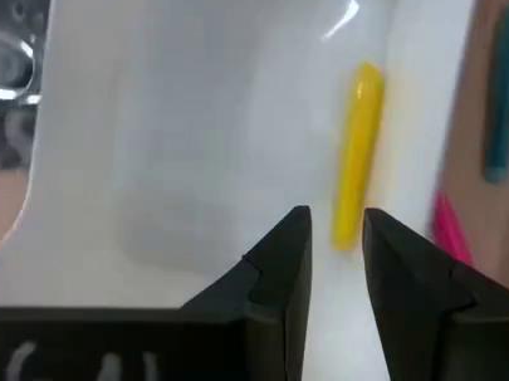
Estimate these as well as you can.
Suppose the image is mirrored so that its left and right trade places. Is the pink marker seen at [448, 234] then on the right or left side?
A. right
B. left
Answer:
B
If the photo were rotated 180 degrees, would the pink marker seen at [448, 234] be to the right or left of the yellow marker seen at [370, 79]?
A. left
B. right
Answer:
A
